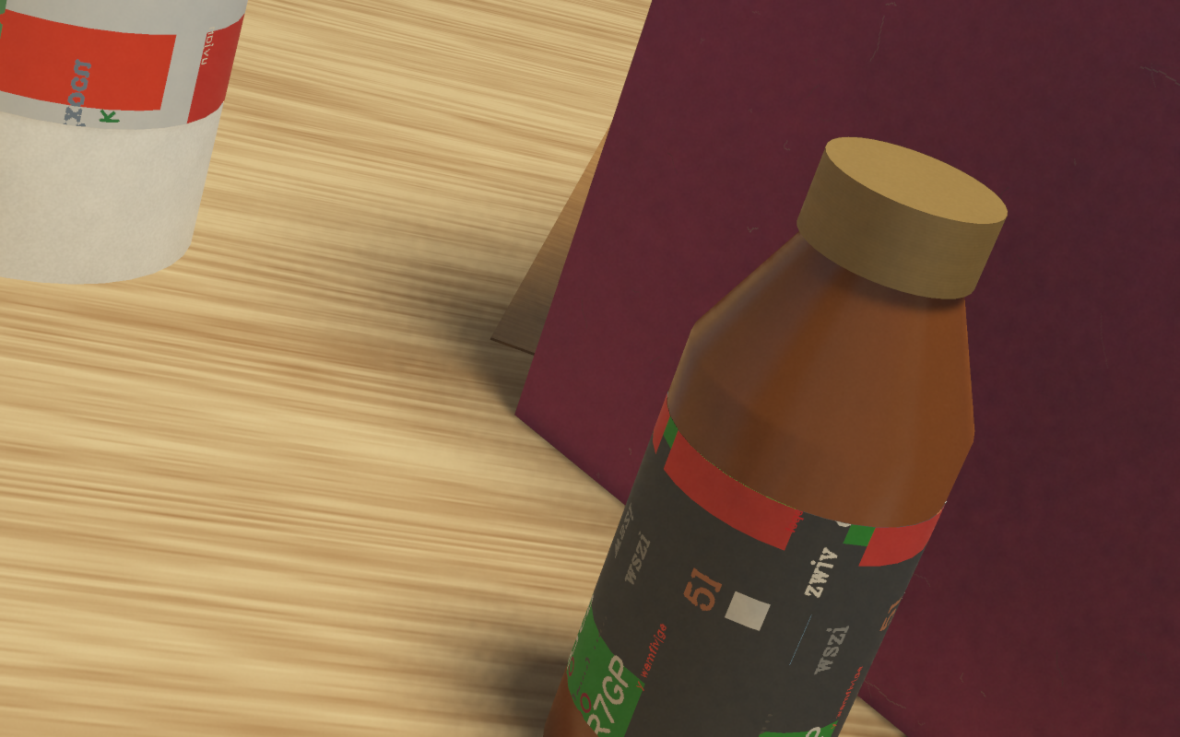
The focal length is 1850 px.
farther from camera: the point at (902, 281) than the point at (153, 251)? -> no
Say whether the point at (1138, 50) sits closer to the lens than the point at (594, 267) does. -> yes
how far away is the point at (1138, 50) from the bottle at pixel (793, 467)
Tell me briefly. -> Best guess: 10.2 centimeters.
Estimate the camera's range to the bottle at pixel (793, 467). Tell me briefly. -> 28.3 centimeters from the camera.
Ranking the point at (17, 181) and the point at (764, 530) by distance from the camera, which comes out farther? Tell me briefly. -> The point at (17, 181) is the more distant one.
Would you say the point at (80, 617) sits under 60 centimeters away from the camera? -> yes
